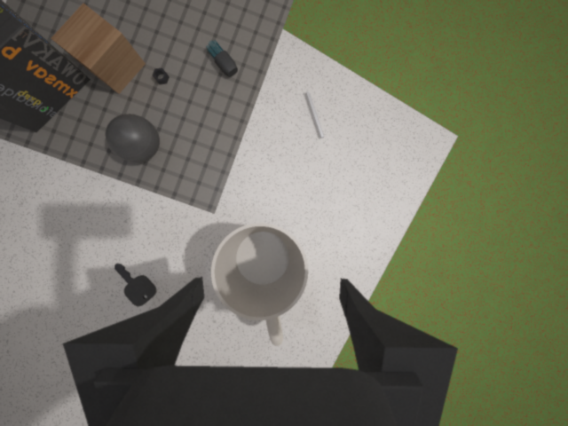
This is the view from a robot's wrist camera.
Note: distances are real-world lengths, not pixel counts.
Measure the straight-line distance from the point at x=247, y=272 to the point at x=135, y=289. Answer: 4.3 inches
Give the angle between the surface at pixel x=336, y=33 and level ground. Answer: 0 degrees
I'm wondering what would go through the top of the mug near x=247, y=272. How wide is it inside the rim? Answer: 2.6 inches
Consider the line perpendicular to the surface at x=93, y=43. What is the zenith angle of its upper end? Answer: 0 degrees
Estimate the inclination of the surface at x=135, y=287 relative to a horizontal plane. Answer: 0 degrees
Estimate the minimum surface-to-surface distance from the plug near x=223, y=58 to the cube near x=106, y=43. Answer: 2.5 inches
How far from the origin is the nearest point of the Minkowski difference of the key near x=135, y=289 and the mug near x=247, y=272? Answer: 3.1 inches
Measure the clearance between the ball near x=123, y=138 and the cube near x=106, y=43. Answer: 1.5 inches
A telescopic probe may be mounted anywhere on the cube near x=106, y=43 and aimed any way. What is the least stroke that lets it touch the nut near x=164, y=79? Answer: 0.6 inches
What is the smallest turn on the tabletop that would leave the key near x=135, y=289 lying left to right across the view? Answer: 48 degrees
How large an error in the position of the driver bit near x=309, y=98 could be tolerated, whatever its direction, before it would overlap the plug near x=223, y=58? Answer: 2.9 inches
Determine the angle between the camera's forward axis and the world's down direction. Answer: 4 degrees
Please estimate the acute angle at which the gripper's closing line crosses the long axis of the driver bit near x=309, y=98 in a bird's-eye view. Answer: 71 degrees
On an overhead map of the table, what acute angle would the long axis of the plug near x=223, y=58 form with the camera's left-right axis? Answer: 51 degrees
